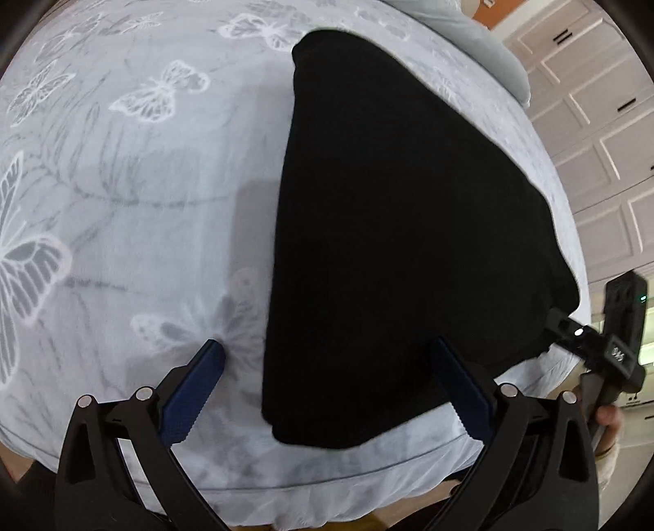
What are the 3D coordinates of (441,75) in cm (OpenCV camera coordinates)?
(20.0, -32.8, 30.7)

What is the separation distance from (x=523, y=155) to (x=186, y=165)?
59.9 centimetres

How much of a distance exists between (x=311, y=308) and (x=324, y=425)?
0.06 meters

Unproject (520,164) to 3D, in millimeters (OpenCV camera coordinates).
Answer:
(367, -191, 340)

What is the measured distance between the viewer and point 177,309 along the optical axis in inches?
3.93

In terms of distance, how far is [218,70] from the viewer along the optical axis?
0.14 m

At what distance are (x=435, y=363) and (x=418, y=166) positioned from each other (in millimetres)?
112

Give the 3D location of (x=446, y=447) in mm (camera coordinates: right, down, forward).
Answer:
(89, 133, 132)

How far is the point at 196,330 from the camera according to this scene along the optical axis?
10.1 cm

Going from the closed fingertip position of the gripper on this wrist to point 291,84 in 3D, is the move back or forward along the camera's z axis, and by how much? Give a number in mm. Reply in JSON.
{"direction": "forward", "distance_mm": 32}

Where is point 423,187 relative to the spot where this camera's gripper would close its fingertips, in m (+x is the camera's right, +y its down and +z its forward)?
(0.058, -0.081, 0.005)

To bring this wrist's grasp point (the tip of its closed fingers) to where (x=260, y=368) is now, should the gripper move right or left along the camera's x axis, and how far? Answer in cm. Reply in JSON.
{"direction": "left", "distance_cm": 3.0}

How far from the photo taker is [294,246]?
0.11 metres

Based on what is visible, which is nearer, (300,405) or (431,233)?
(300,405)

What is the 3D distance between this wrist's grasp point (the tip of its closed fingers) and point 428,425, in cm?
10.0

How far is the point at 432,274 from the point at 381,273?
1.33 inches

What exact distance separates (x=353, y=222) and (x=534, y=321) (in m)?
0.20

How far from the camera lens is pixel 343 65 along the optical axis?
13.0 centimetres

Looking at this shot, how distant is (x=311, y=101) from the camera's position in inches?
4.83

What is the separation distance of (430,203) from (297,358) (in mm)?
111

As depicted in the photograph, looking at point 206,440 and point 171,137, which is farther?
point 171,137

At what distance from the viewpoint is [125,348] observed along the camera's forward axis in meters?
0.08

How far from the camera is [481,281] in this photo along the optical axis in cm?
14.6

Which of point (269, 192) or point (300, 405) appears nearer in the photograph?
point (300, 405)

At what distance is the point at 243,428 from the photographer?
0.10 m
